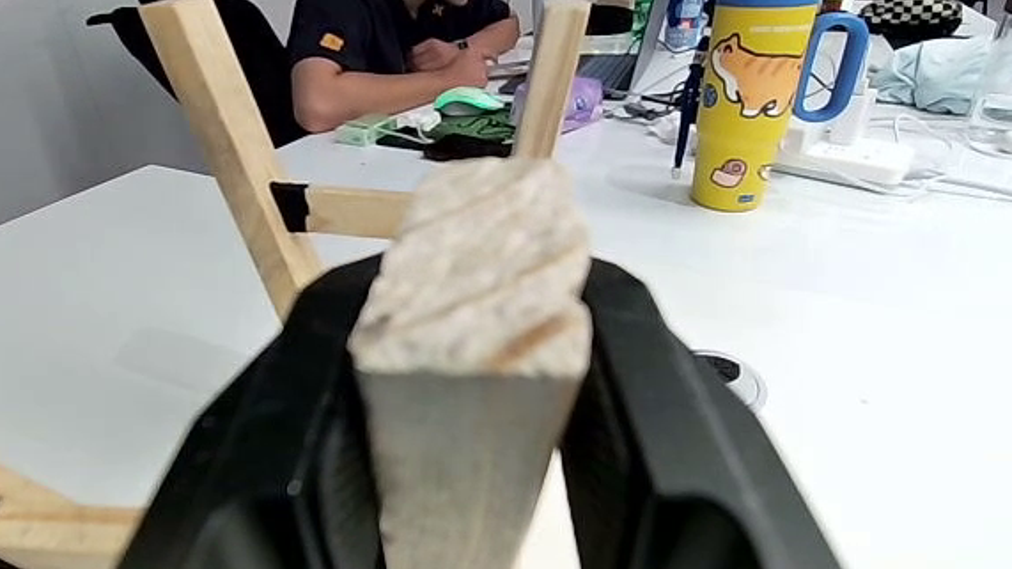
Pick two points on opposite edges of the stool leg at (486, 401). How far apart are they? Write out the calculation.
Actual size ≈ 2.4 cm
Opposite edges: (365, 404), (574, 399)
Size in pixels = √((574 - 365)² + (404 - 399)²) = 209 px
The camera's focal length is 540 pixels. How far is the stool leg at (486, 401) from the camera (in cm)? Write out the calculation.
Depth = focal length · actual size / size in pixels = 540 · 2.4 / 209 = 6.2 cm
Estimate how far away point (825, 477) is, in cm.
28.3
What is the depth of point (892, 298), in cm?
41.2
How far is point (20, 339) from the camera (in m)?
0.431
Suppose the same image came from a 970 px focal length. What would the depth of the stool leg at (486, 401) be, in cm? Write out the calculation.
Depth = focal length · actual size / size in pixels = 970 · 2.4 / 209 = 11.1 cm
